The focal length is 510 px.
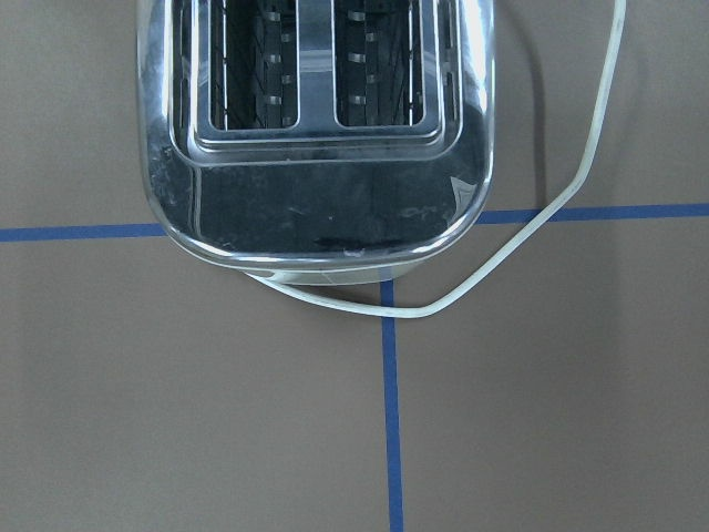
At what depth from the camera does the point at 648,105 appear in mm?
405

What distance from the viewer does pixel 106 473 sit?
387 mm

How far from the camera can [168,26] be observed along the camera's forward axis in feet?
0.724

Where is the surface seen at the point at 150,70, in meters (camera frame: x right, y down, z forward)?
(-0.087, -0.084, 0.219)

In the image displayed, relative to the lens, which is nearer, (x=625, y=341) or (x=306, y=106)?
(x=306, y=106)

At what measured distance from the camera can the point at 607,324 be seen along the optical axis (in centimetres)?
39.2

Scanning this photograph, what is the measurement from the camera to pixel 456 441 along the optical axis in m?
0.387

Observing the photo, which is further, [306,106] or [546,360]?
[546,360]

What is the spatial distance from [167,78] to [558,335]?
1.053 feet

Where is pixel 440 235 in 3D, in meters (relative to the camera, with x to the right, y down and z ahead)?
(0.036, -0.014, 0.214)

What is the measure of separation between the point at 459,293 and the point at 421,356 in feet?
0.184

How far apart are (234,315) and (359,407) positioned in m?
0.119

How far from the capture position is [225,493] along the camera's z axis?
1.264 feet

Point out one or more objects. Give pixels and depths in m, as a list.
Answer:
- chrome toaster (315, 122): 0.216 m

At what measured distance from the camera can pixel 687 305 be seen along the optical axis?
1.289 ft

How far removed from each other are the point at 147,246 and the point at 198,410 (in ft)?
0.434

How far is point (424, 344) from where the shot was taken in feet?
1.288
